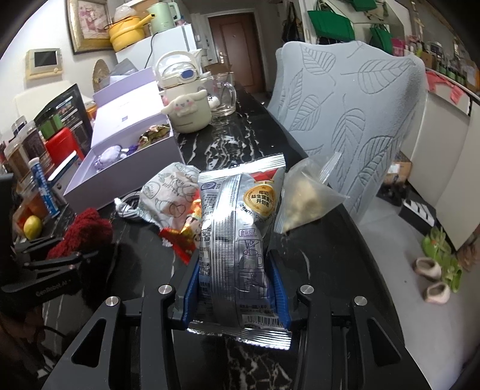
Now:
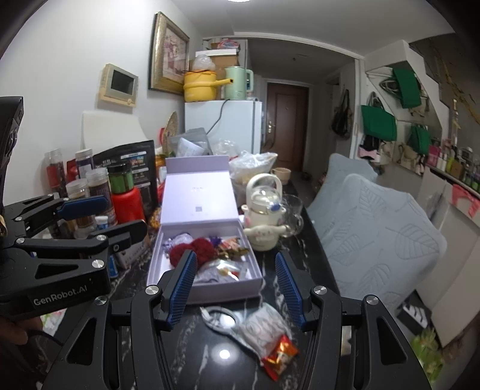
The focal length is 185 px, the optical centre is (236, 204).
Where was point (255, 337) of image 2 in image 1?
[153, 200]
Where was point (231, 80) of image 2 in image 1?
[153, 15]
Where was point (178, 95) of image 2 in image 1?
[107, 50]
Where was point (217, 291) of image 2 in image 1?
[127, 172]
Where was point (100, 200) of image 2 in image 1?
moved
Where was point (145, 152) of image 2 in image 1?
[71, 97]
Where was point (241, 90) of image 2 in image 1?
[168, 21]
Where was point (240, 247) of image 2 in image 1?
[160, 127]
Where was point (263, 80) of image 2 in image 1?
[203, 16]
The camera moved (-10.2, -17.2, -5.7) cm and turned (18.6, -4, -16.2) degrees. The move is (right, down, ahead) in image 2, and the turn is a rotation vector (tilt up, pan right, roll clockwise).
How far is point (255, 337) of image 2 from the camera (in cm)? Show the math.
Same point in image 1: (153, 200)
Lens distortion: too large to triangulate
Estimated depth ≈ 22.6 cm
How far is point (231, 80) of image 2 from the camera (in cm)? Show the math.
Same point in image 1: (153, 15)
Lens distortion: too large to triangulate
Estimated depth ≈ 89.8 cm
